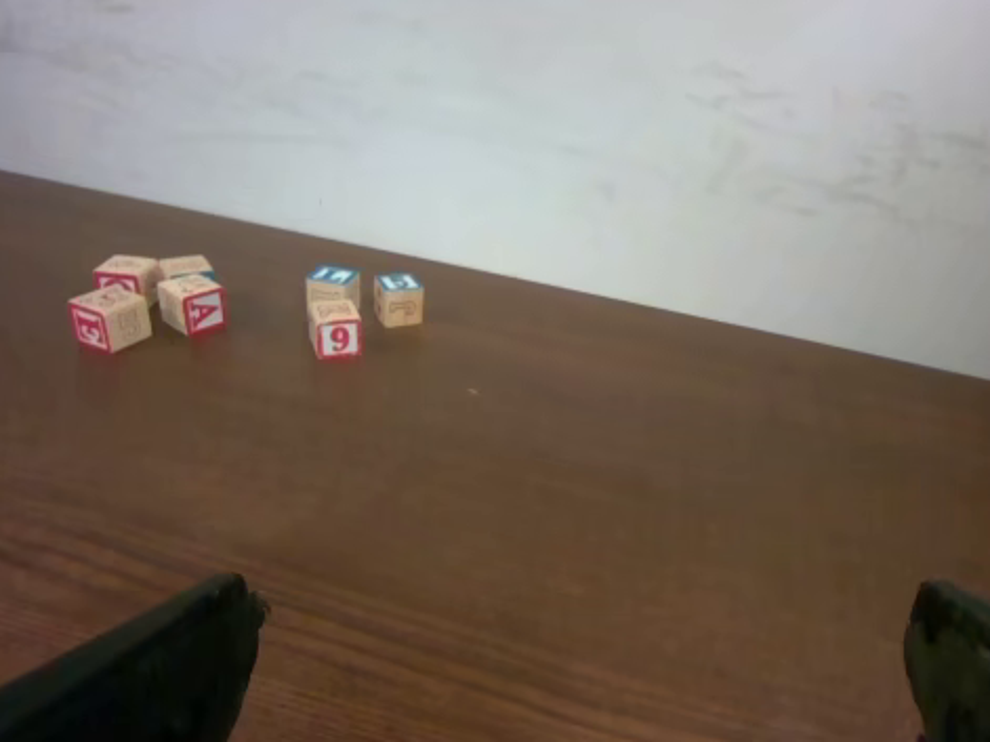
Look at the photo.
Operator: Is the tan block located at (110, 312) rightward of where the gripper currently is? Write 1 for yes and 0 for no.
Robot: 0
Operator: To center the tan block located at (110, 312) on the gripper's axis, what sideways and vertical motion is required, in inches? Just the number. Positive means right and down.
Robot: -11.6, 3.0
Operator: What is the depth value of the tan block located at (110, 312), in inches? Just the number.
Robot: 16.7
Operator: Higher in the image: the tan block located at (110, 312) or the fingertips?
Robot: the tan block located at (110, 312)
